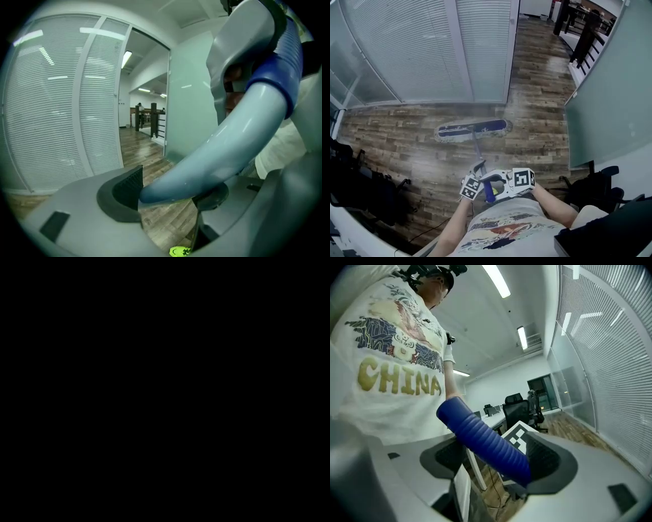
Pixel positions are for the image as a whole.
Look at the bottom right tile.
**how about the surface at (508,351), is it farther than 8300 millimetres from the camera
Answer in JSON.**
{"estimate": false}

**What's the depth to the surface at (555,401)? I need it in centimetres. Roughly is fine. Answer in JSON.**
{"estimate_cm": 393}

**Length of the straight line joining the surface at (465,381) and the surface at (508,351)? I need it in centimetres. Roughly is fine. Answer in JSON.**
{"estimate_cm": 363}

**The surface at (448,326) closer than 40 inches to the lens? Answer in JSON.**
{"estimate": false}

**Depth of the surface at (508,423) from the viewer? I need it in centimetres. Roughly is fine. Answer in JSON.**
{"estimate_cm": 170}

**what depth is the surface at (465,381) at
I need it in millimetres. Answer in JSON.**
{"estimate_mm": 6028}

